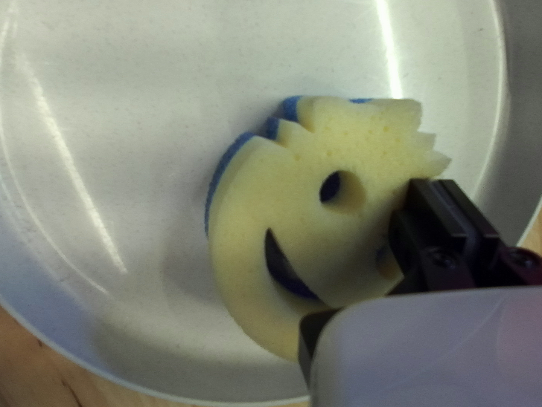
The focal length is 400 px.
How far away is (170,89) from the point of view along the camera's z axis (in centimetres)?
15.7

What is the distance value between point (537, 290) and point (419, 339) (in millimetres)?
30

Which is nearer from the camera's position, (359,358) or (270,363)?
(359,358)

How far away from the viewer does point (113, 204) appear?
162 millimetres

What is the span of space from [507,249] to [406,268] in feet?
0.099

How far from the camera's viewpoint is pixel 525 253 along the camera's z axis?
114 mm

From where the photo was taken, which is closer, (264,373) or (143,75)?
(143,75)

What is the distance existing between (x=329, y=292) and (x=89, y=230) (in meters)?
0.099

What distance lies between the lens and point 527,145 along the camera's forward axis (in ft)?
0.628

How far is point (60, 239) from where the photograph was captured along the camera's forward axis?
0.160 m

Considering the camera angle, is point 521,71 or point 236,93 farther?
point 521,71

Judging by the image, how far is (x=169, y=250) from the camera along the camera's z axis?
0.173 metres

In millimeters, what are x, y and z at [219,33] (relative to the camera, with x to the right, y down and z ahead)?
(-20, -65, 156)

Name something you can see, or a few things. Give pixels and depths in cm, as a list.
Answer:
- white plate (133, 68): 15.2 cm

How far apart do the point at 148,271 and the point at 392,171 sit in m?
0.109

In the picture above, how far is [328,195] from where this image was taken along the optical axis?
0.528 ft

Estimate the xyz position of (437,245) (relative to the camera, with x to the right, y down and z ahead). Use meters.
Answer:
(0.050, 0.013, 0.121)

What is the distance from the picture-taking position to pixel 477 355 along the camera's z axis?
0.218ft
